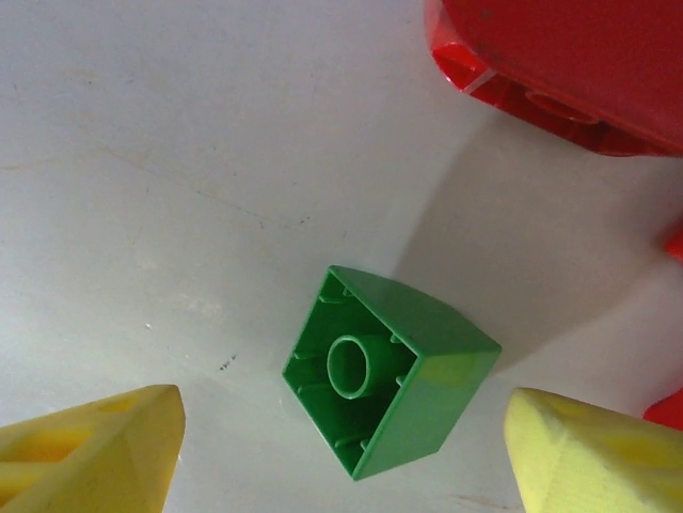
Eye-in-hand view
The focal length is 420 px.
Q: If the upturned green lego seen at (390, 369) were turned to face the red lego seen at (555, 64), would it be facing to the left or right in the photo?
[1] right
[2] left
A: [1] right
Q: To bring the upturned green lego seen at (390, 369) horizontally closer to the red lego seen at (555, 64), is moving it rightward in the image the wrong way?
[1] no
[2] yes
A: [1] no
